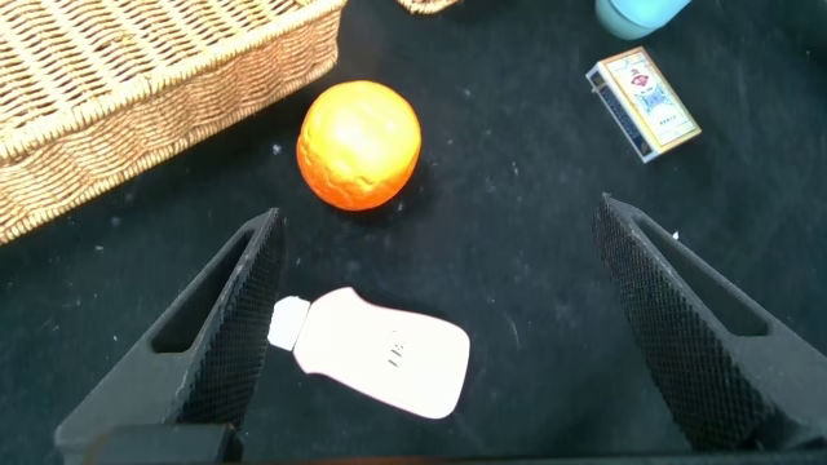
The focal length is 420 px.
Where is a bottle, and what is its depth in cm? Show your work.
Location: (375, 351)
Edge pixels: (354, 388), (382, 307)
Span in pixels = sqrt((382 - 354)^2 + (388 - 307)^2) = 86 px
Actual span ≈ 4.5 cm
Depth = focal length * actual span / span in pixels = 420 * 4.5 / 86 = 22.0 cm
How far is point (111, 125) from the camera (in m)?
0.20
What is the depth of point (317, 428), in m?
0.23
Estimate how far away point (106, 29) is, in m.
0.26
